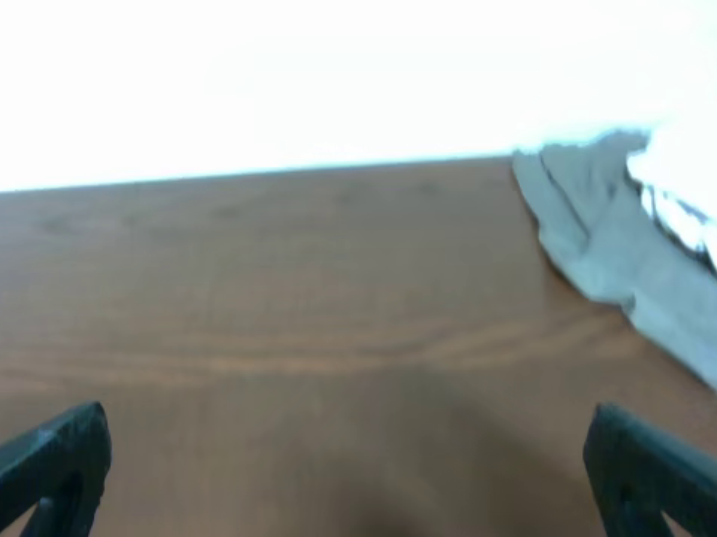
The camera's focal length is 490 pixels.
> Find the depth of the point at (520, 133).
about 0.584 metres
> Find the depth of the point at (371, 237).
about 0.469 metres
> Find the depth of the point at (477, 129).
about 0.577 metres
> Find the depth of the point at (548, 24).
about 0.515 metres
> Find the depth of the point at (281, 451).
about 0.284 metres
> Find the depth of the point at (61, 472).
about 0.077 metres
